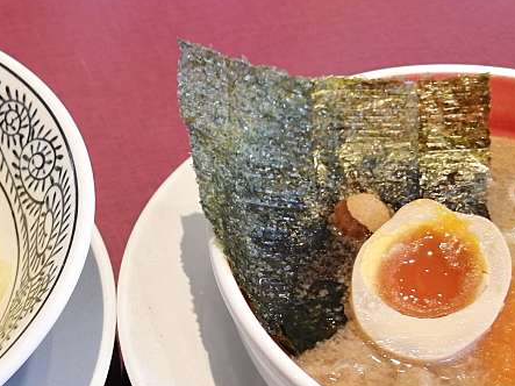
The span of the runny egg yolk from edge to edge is 1.2 inches.
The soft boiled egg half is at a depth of 13.4 inches.
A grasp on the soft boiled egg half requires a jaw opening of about 1.7 inches.
